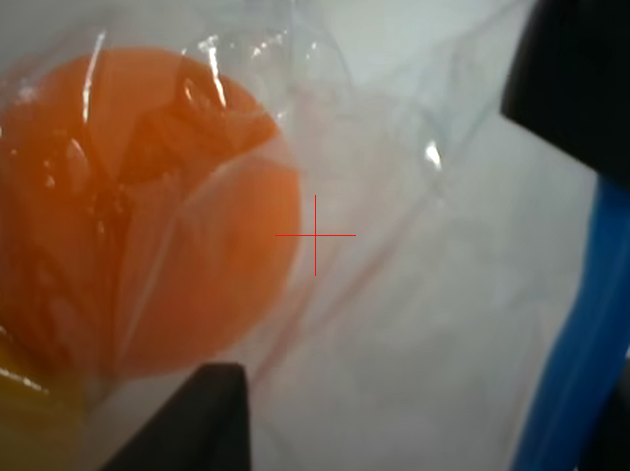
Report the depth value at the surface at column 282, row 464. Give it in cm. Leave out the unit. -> 21.3
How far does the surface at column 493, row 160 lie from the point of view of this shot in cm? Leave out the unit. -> 22.6
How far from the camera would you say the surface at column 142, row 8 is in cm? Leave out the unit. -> 26.1
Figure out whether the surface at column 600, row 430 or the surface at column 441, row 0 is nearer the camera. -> surface at column 600, row 430
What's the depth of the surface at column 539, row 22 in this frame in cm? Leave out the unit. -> 9.6
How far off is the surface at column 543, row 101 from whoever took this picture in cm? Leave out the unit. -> 9.9
